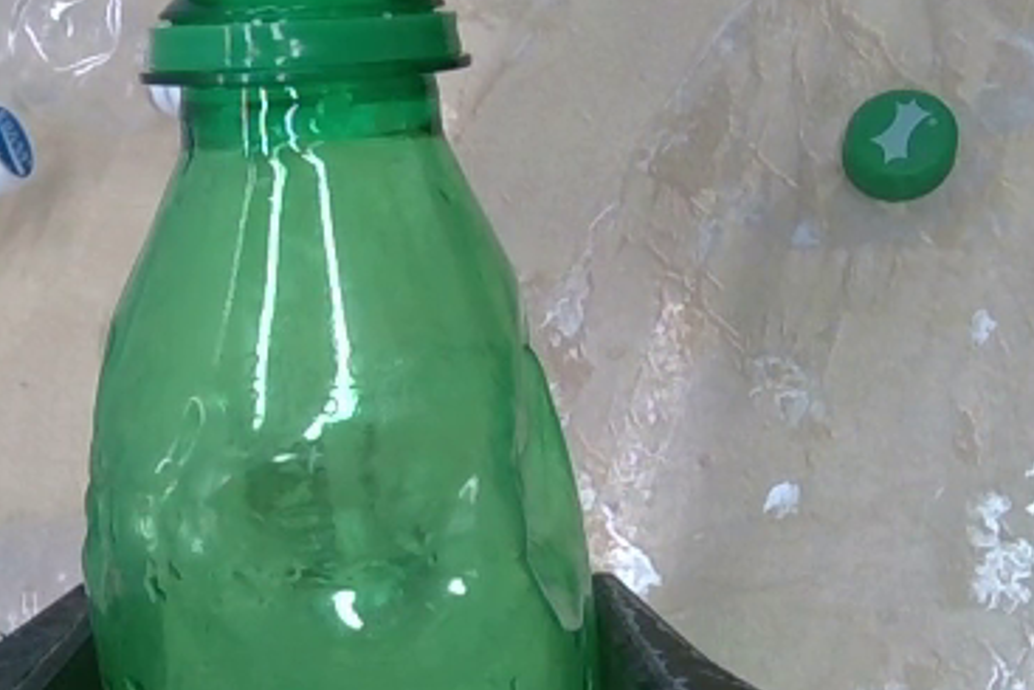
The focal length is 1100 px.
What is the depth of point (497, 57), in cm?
35.9
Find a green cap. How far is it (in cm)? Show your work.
Location: (900, 145)
Endpoints: (843, 146), (956, 146)
Size in the image = 956 - 843 = 113 px
Actual size: about 2.9 cm
Depth = focal length * actual size / size in the image = 1100 * 2.9 / 113 = 28.2 cm
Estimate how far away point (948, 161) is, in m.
0.30
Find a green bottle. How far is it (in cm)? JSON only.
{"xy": [336, 570], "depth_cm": 9.9}
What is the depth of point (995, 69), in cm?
31.0
